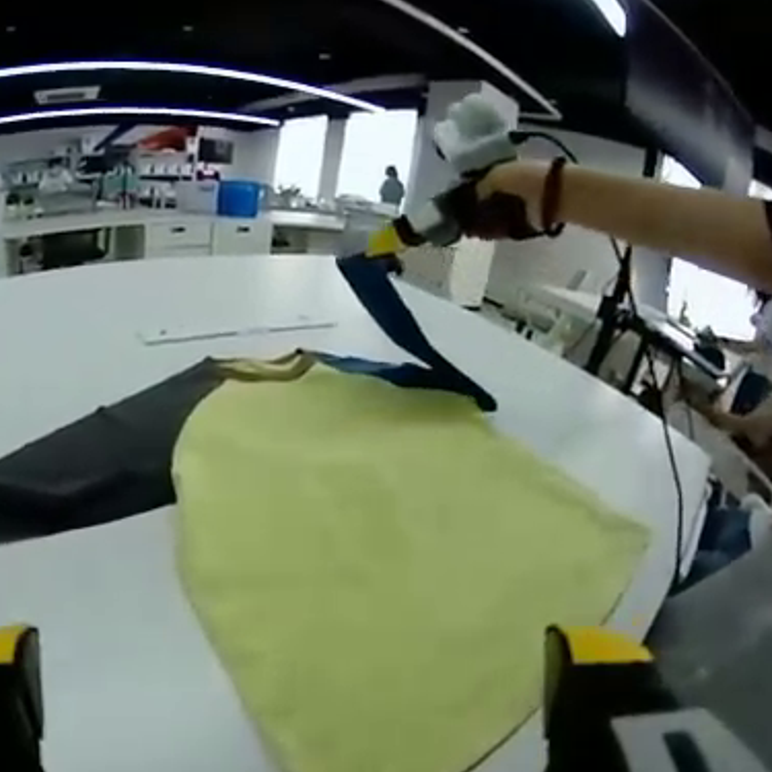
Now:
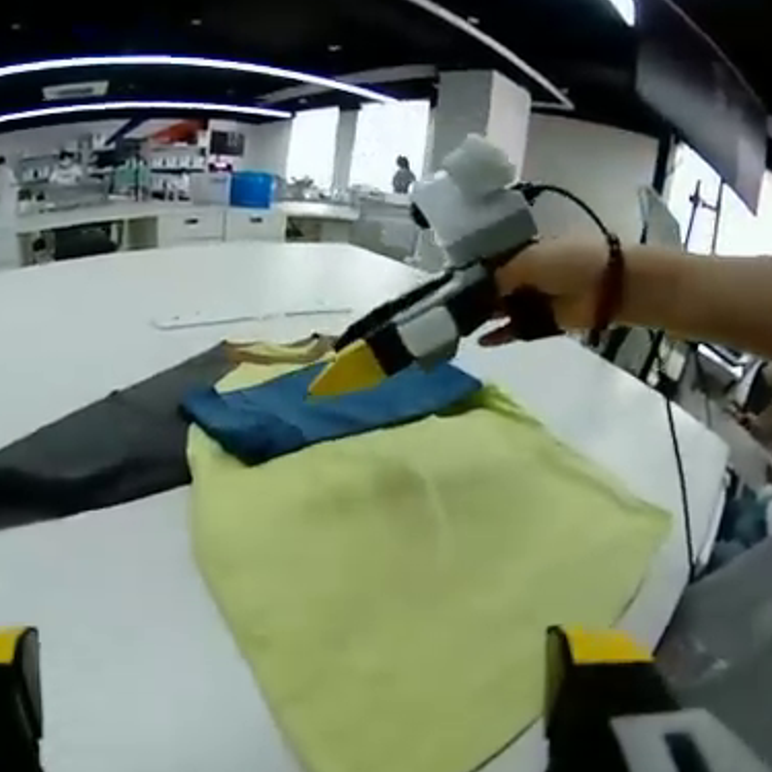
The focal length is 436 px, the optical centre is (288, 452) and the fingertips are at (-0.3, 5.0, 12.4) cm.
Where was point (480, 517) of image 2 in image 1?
[459, 534]
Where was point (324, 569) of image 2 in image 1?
[306, 585]
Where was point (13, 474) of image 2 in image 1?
[2, 490]
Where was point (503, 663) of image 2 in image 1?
[481, 677]
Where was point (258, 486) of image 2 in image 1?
[243, 504]
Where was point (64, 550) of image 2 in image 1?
[54, 567]
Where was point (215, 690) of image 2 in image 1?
[199, 705]
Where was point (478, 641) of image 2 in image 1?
[456, 655]
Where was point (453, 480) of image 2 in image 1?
[433, 498]
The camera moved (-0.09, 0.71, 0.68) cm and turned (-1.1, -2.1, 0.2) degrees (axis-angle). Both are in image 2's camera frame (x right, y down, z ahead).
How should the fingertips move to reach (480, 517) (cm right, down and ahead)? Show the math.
Same point in image 1: (459, 534)
Lens distortion: too large to triangulate
Depth ≈ 28.3 cm
Right of the camera ≈ 13.5 cm
Down from the camera ≈ 4.6 cm
Offset = (right, down, depth) - fingertips = (13.5, 4.6, 28.3) - (-0.3, 5.0, 12.4) = (13.8, -0.4, 15.9) cm
Between the fingers? no
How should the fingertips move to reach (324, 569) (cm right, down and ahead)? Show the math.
Same point in image 1: (306, 585)
Lens distortion: small
Without the rotation = (306, 585) rotated by (1.1, 2.1, -0.2) degrees = (322, 576)
Disparity in y = 576 - 569 = 7 px, too small to triangulate
Depth ≈ 23.8 cm
Right of the camera = (x - centre x) × depth / focal length = (324 - 288) × 23.8 / 436 = 2.0 cm
Down from the camera = (y - centre y) × depth / focal length = (569 - 452) × 23.8 / 436 = 6.4 cm
Offset = (right, down, depth) - fingertips = (2.0, 6.4, 23.8) - (-0.3, 5.0, 12.4) = (2.3, 1.4, 11.4) cm
Between the fingers? no
